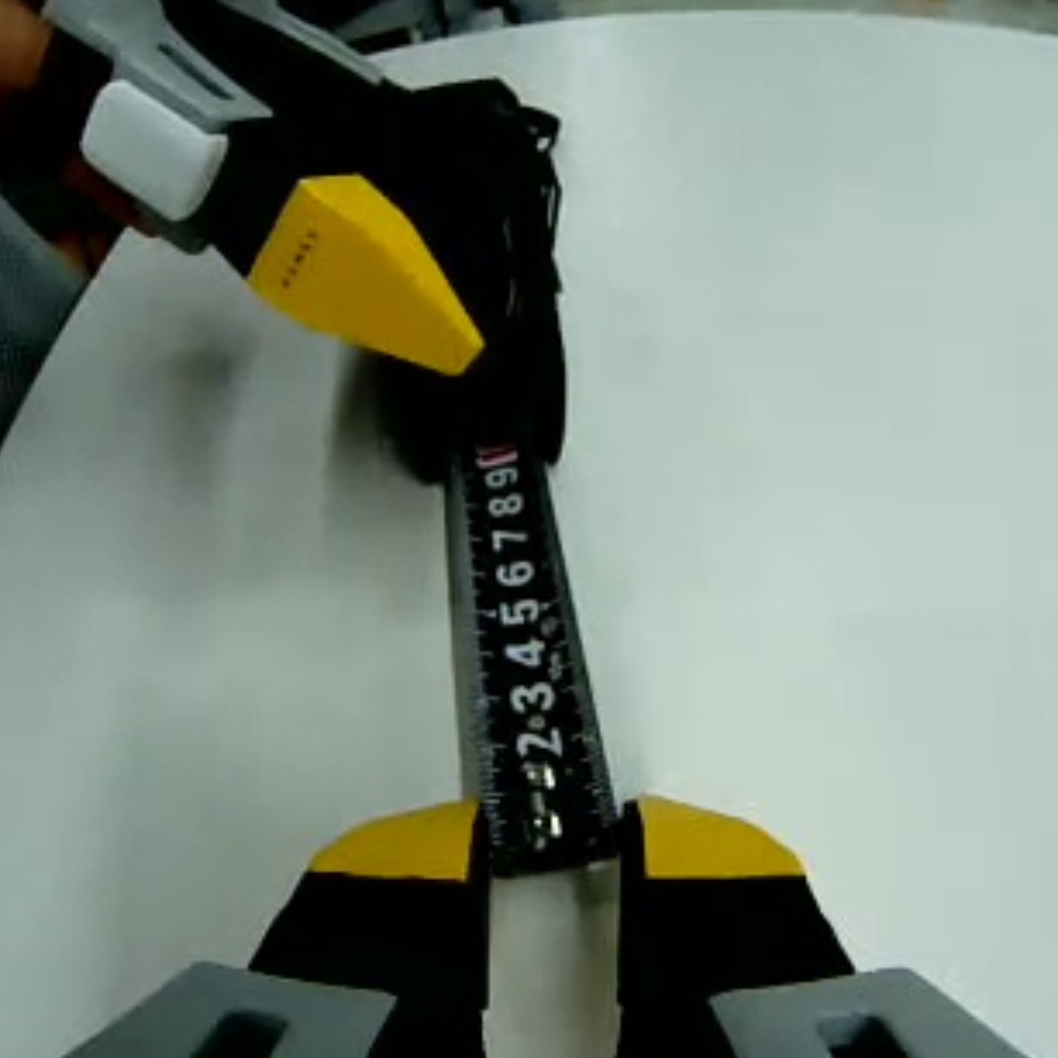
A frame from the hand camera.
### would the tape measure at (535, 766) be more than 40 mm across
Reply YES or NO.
NO

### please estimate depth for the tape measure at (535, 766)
11.6 cm

